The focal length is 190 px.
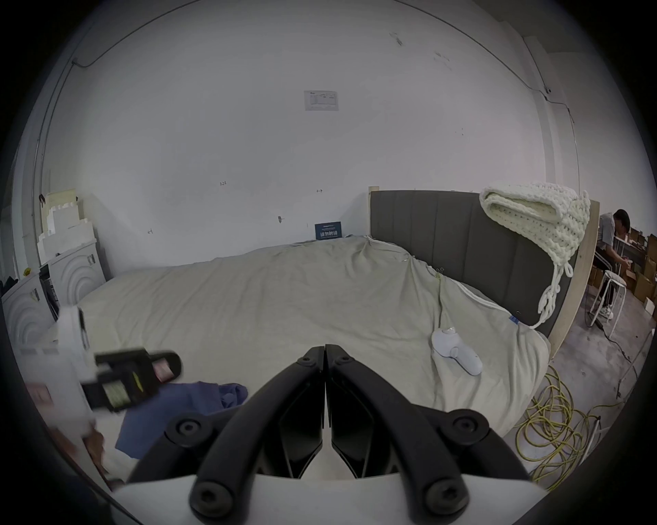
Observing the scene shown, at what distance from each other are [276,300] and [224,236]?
0.82m

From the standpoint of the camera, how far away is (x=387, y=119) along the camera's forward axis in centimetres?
111.8

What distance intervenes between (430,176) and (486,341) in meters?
1.42

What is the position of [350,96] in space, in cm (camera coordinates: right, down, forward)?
(14.9, -115.3, 101.5)

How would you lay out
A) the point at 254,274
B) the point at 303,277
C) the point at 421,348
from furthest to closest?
1. the point at 254,274
2. the point at 303,277
3. the point at 421,348

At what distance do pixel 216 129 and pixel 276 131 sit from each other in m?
0.40

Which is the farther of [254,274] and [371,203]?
[371,203]

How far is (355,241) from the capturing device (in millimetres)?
1080

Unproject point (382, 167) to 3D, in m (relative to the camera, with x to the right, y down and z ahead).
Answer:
(0.373, -0.673, 1.231)

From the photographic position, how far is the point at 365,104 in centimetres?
105.3

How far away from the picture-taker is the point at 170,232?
1039mm

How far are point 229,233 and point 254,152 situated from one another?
0.54 meters

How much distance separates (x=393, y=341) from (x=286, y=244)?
98.5cm

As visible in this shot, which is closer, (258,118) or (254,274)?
(254,274)

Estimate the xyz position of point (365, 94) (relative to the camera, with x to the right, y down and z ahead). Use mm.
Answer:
(258, -1194, 1025)

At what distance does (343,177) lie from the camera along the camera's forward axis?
47.37 inches

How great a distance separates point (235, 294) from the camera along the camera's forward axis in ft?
2.08

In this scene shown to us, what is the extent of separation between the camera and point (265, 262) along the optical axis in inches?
36.39

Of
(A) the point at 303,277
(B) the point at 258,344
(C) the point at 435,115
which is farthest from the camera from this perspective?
(C) the point at 435,115

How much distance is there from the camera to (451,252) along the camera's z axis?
555 millimetres

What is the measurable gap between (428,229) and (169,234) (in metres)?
1.53

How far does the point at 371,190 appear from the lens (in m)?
1.19

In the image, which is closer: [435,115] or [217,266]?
[217,266]
